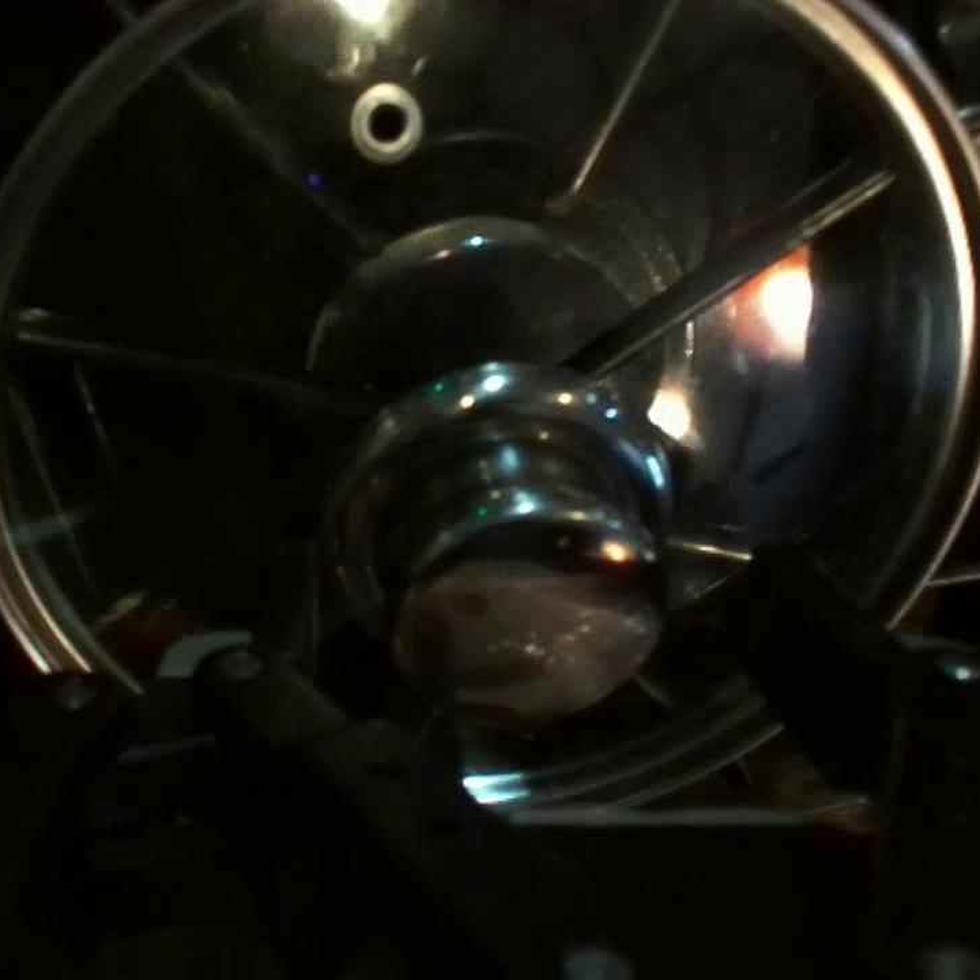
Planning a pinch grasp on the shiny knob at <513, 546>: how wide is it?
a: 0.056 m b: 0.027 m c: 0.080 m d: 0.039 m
a: 0.056 m

